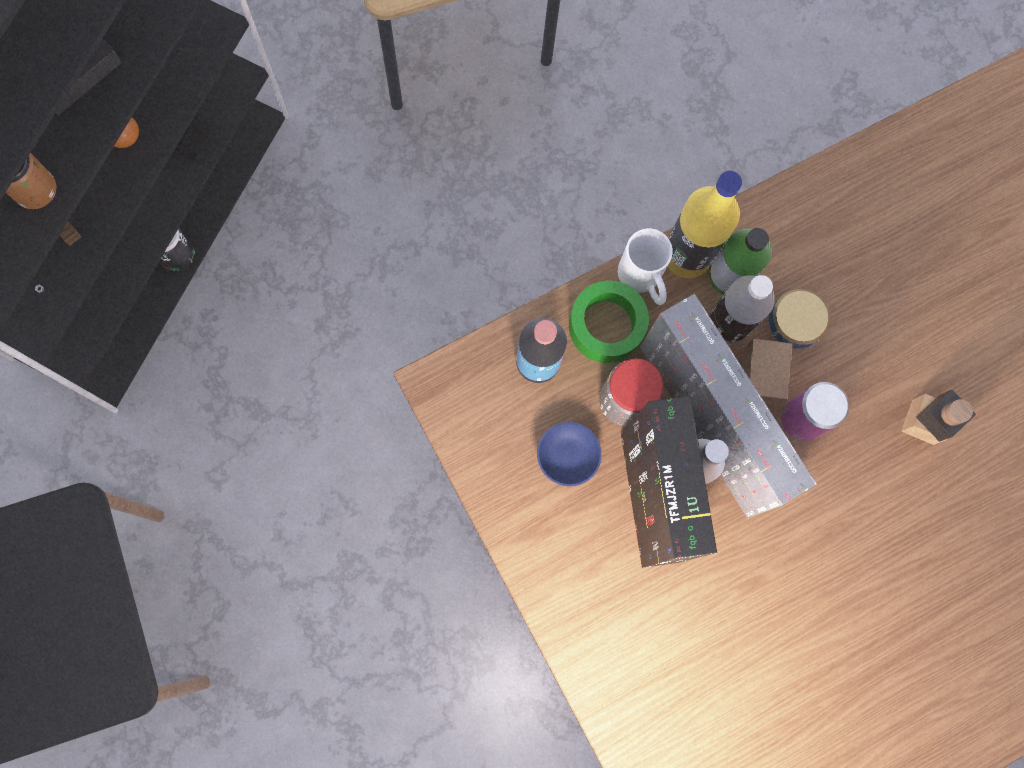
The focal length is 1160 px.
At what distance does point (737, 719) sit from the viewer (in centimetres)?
163.5

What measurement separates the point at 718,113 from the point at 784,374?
1.317 metres

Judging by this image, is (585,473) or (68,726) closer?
(585,473)

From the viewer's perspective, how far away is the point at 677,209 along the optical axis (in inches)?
108.76

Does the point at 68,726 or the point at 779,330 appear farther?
the point at 68,726

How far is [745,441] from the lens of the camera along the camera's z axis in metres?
1.512

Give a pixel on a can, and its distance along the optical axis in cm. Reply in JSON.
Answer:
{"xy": [799, 318], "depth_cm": 171.6}

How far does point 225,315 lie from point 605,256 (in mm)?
895

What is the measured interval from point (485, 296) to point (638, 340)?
1.056 meters

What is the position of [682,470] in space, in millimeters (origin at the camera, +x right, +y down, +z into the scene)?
(209, 106, 1422)

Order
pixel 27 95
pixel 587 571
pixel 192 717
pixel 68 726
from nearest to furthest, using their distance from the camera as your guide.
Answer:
pixel 587 571 < pixel 27 95 < pixel 68 726 < pixel 192 717

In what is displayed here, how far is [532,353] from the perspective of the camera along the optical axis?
1581 millimetres

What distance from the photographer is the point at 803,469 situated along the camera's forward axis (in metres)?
1.507

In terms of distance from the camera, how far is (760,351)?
1675 millimetres

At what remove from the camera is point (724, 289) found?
5.683ft

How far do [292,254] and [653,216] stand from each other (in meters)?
0.856

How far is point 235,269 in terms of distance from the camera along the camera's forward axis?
2700 millimetres

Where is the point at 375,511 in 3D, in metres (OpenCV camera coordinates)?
(-0.306, 0.286, 2.601)
